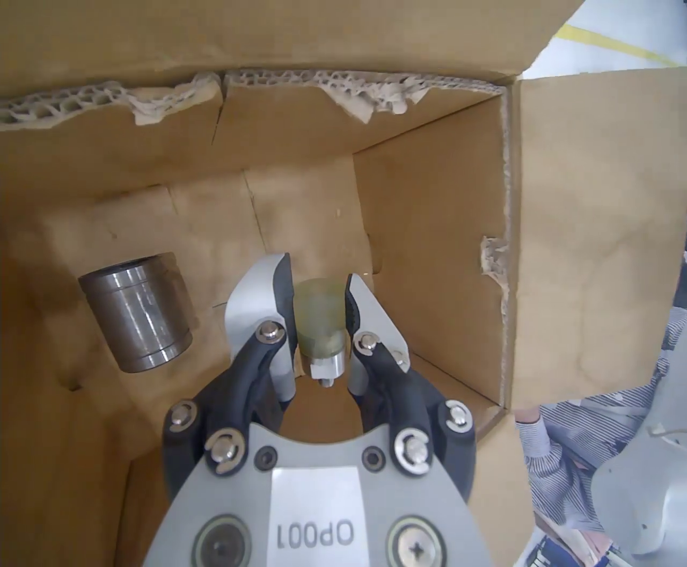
From one end to the other, the steel cylinder near (134, 312) is roughly 7.1 centimetres.
The distance between the lens and the steel cylinder near (134, 312) is 16.0 centimetres.
The longest visible dimension of the small yellowish cylinder near (319, 317) is 4.7 centimetres.
The small yellowish cylinder near (319, 317) is approximately 2.1 centimetres in width.
Checking the small yellowish cylinder near (319, 317) against the box, the farther from the camera turns out to be the box.
